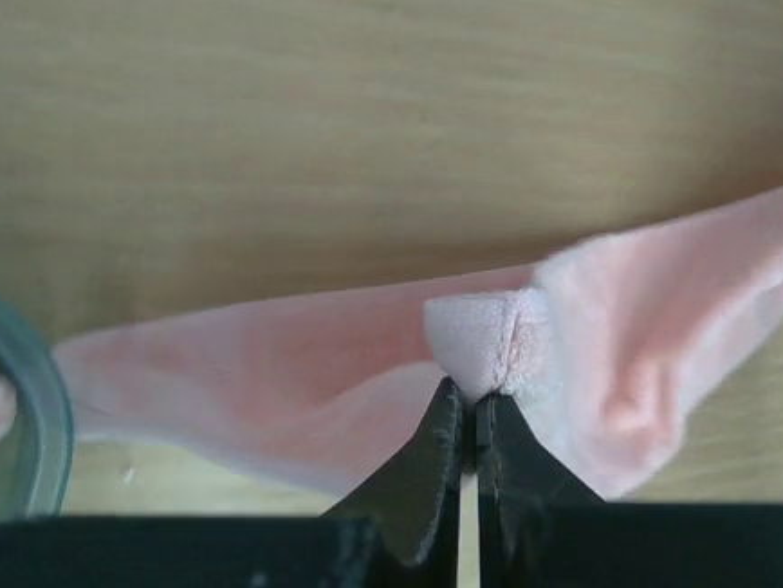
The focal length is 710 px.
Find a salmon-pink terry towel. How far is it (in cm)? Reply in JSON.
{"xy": [524, 338], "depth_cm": 15.6}
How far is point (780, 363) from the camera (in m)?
0.590
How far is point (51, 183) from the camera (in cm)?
35.3
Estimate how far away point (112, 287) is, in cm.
36.7
